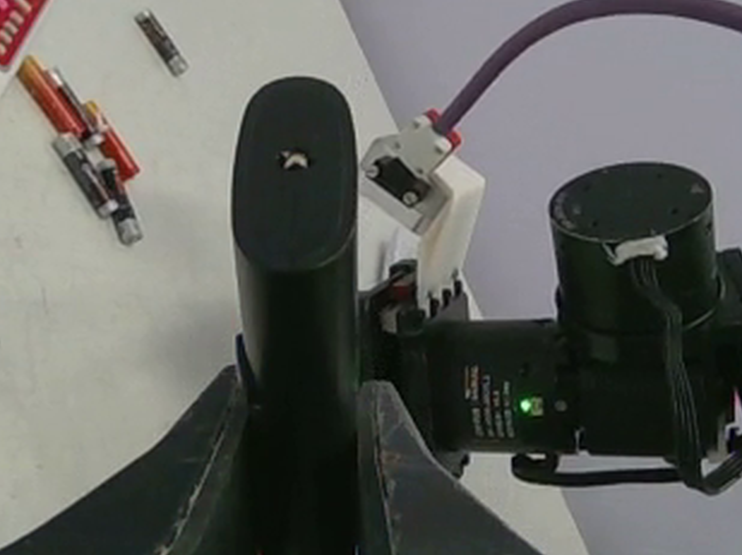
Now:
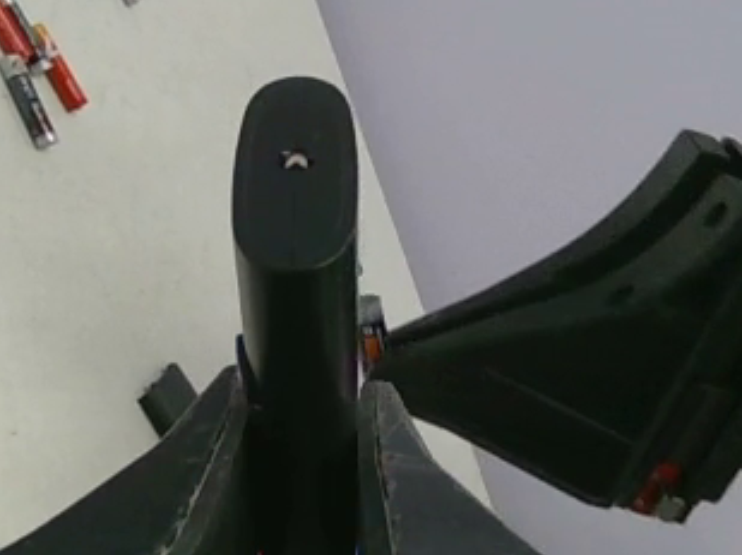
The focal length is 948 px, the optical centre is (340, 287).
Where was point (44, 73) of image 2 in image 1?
[97, 147]
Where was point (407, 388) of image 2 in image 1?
moved
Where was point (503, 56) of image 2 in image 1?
[551, 88]
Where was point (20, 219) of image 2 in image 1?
[82, 287]
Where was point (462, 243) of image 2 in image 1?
[527, 277]
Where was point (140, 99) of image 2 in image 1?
[192, 163]
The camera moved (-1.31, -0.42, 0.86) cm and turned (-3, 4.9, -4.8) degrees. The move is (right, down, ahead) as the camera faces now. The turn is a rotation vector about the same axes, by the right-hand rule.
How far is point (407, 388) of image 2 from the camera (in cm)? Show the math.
In image 1: it moved, so can't triangulate
Depth by eye ≈ 28.2 cm
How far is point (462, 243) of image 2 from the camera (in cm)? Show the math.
In image 1: (527, 277)
Lens distortion: small
Without the rotation = (527, 277) rotated by (3, -4.9, 4.8) degrees = (447, 240)
Parallax in x = 447 − 462 = -15 px
Pixels from centre = 447 − 340 = 107 px
Depth = (focal length × move right − pixels from centre × move ahead) ÷ parallax = (948 × (-1.31) − 107 × 0.86) ÷ (-15) = (-1241.88 − 92.02) ÷ (-15) = -1333.9 ÷ (-15) = 88.9 cm
